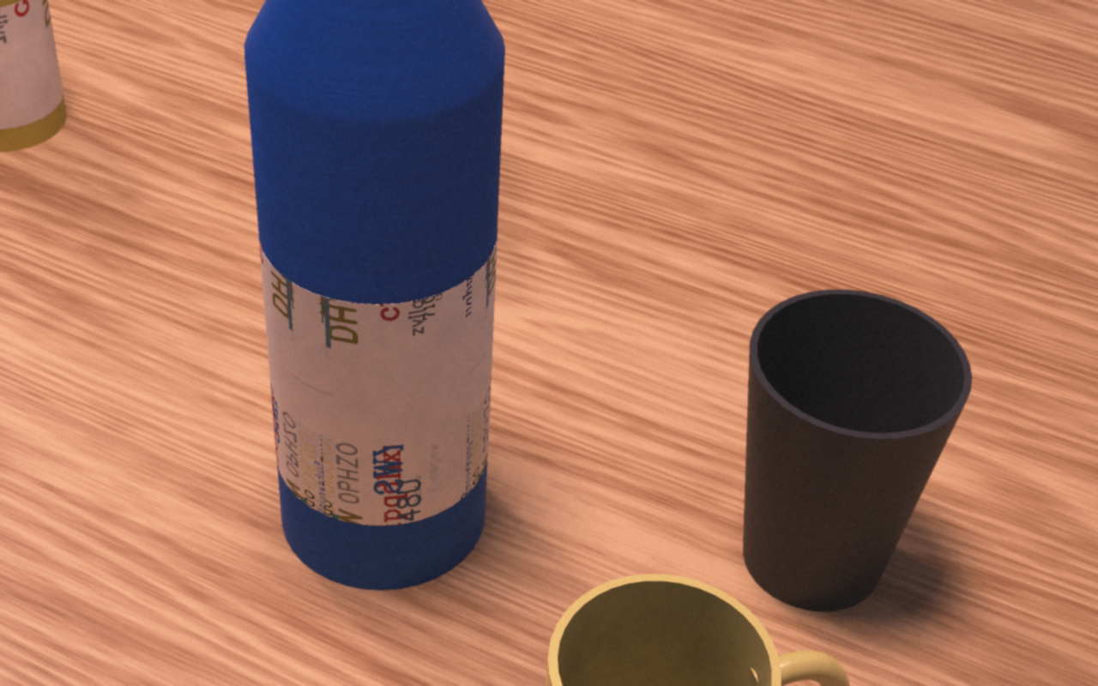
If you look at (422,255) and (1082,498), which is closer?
(422,255)

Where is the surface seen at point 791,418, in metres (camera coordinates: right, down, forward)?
(0.090, 0.028, 0.602)

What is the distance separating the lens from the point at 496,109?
1.812ft

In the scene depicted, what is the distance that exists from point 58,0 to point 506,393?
1.448ft

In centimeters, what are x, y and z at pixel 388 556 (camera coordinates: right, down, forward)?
(-6.5, 8.7, 66.0)

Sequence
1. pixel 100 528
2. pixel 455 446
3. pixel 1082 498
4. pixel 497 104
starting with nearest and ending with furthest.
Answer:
pixel 497 104 → pixel 455 446 → pixel 100 528 → pixel 1082 498

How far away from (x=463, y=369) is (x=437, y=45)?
5.46 inches

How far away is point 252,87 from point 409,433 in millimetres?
148

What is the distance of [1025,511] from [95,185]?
50.2 centimetres

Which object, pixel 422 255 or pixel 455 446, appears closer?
pixel 422 255

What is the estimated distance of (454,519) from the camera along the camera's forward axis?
0.663m

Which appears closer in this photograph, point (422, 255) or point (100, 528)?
point (422, 255)

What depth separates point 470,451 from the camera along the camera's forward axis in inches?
25.48

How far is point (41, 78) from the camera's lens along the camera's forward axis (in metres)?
0.874

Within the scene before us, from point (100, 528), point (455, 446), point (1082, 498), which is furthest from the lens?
point (1082, 498)

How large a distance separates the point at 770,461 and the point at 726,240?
0.255 m

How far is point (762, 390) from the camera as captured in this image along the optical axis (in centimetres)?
61.2

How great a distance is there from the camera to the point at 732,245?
86.0 centimetres

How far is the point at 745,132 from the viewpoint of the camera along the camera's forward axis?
94.1cm

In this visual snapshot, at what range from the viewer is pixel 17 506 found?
0.697m

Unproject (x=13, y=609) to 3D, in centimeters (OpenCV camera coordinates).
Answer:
(-21.6, 10.7, 65.6)

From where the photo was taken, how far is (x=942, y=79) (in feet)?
3.269

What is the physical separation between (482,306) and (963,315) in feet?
1.066
